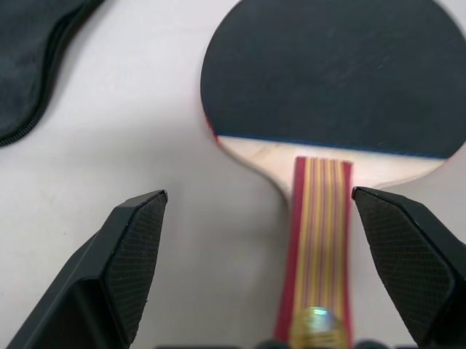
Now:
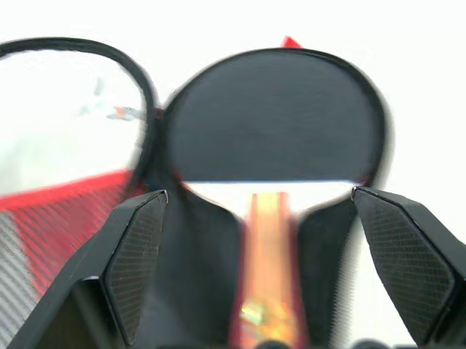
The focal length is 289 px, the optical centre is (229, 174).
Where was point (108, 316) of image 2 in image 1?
on the gripper
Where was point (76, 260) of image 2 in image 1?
on the gripper
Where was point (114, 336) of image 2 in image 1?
on the gripper
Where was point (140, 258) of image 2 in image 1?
on the gripper
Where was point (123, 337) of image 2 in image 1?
on the gripper
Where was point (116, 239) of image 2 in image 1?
on the gripper
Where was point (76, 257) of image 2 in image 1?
on the gripper
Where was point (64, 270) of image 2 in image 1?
on the gripper
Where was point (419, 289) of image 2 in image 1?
on the gripper
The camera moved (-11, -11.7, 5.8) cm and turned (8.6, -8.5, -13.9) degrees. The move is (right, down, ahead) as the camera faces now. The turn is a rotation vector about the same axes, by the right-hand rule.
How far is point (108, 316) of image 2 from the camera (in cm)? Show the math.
Same point in image 1: it moves with the camera, so can't triangulate
Depth by eye ≈ 6.2 cm
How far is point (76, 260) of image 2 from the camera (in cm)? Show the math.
Same point in image 1: it moves with the camera, so can't triangulate
Depth by eye ≈ 6.3 cm
